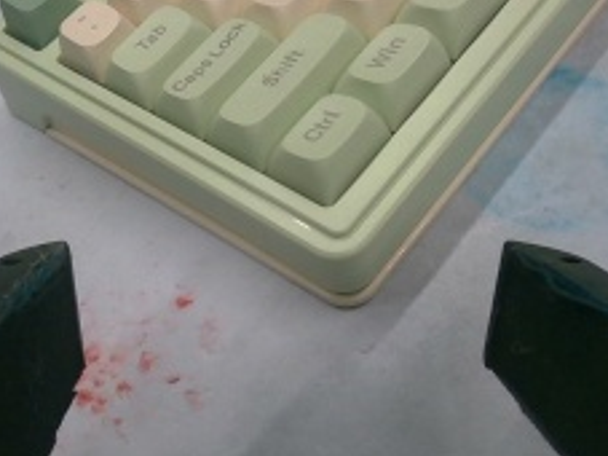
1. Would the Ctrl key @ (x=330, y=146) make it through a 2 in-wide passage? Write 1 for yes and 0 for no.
1
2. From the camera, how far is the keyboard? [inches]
Roughly 5 in.
